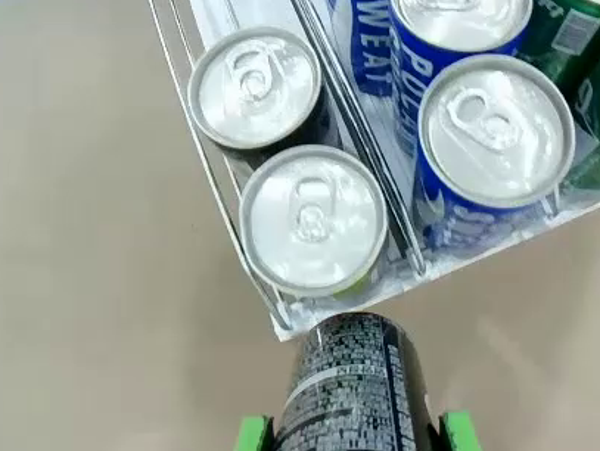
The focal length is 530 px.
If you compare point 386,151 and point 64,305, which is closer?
point 386,151

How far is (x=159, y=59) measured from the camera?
35.5 cm

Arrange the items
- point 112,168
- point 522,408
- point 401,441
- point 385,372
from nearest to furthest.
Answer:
point 401,441 < point 385,372 < point 522,408 < point 112,168

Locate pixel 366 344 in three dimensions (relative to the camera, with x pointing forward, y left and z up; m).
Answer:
(0.168, -0.021, -0.038)

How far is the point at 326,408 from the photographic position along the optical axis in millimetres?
127

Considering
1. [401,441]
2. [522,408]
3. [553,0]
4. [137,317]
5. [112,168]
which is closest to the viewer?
[401,441]

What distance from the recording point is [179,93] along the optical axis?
1.135 feet

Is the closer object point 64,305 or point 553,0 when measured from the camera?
point 553,0

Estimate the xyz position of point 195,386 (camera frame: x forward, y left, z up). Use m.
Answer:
(0.308, 0.065, -0.096)

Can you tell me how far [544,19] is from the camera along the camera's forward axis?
0.189 meters

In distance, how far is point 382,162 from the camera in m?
0.302

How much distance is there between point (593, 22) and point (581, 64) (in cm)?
3.2

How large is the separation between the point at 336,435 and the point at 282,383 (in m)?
0.192

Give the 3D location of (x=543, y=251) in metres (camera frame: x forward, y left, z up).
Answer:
(0.286, -0.141, -0.013)

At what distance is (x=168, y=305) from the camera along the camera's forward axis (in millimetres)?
321

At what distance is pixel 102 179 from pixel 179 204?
6.3 cm

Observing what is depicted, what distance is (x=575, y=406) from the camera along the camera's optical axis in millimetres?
266

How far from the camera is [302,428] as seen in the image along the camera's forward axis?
0.405 ft

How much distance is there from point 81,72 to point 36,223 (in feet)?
0.376

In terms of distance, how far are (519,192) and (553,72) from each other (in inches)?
3.81

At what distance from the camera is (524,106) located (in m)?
0.162

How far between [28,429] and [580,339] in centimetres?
37.0
